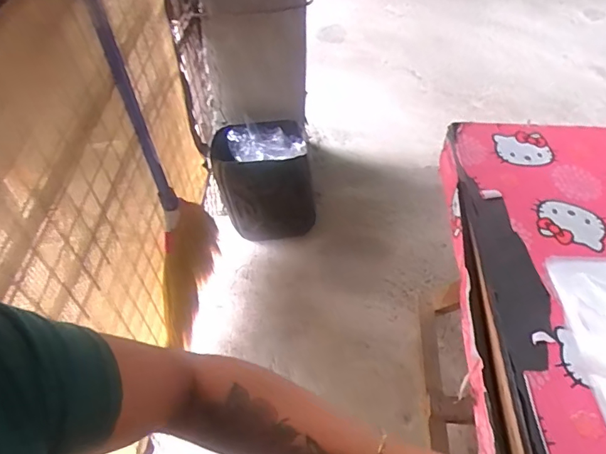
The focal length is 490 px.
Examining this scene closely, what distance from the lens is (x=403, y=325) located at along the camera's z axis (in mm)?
1505

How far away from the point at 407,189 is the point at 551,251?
1.331 m

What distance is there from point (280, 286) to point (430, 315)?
0.561 meters

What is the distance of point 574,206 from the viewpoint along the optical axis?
62.6 cm

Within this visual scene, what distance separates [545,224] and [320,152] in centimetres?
151.1

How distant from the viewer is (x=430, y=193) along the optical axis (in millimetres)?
1854

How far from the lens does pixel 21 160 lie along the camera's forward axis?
620 millimetres

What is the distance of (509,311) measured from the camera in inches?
20.59

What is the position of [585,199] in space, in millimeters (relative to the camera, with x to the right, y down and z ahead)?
(371, -36, 638)

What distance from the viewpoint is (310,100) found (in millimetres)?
2194

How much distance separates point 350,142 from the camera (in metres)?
2.084

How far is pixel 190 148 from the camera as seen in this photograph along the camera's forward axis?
1336 millimetres

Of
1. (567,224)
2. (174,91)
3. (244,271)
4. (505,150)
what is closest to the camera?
(567,224)

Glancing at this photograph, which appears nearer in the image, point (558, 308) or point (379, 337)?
point (558, 308)

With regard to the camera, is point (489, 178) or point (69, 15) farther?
point (69, 15)

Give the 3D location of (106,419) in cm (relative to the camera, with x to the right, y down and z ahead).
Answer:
(-11.8, 11.6, 29.2)

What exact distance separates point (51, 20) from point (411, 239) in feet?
4.386

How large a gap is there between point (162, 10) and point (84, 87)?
1.269 ft

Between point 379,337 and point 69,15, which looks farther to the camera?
point 379,337

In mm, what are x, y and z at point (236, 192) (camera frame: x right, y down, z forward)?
(-202, -106, 1488)

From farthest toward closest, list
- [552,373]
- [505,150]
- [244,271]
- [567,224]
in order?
[244,271], [505,150], [567,224], [552,373]

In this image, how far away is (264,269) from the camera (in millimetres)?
1663

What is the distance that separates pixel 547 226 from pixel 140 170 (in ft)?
2.510
